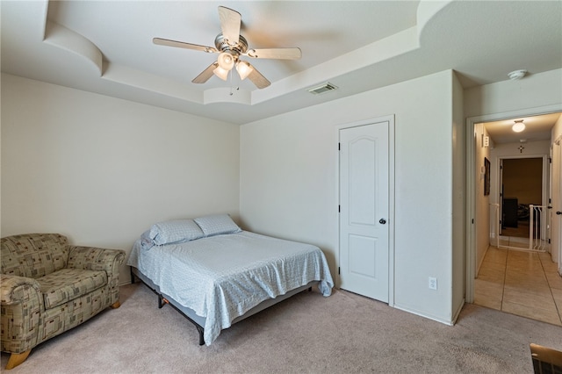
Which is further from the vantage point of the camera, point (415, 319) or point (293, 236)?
point (293, 236)

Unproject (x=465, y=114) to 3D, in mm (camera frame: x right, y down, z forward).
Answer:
(2099, -823, 2967)

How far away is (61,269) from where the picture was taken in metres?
2.69

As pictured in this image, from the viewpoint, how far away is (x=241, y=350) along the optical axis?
2102 millimetres

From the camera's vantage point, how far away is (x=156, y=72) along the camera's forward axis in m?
3.00

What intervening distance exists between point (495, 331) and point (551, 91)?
2.29m

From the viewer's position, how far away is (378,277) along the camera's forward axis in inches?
117

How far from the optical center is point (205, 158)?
429cm

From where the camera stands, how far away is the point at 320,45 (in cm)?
239

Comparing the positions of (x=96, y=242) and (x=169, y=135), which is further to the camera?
(x=169, y=135)

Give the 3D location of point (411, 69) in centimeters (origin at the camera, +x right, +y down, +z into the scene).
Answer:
(123, -111, 247)

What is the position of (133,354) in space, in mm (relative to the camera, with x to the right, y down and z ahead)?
(-1153, 1312, 2049)

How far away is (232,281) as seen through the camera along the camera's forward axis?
221 centimetres

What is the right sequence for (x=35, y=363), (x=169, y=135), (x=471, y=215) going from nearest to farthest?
1. (x=35, y=363)
2. (x=471, y=215)
3. (x=169, y=135)

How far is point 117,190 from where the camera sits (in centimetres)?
340

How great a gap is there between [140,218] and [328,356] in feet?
9.59

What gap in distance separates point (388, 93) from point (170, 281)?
3003mm

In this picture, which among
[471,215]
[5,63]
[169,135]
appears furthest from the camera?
[169,135]

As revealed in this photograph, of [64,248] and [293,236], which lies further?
[293,236]

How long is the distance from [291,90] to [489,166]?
548 centimetres

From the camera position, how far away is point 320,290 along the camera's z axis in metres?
3.17

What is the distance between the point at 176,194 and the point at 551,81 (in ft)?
14.9

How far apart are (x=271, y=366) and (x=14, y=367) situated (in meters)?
1.85
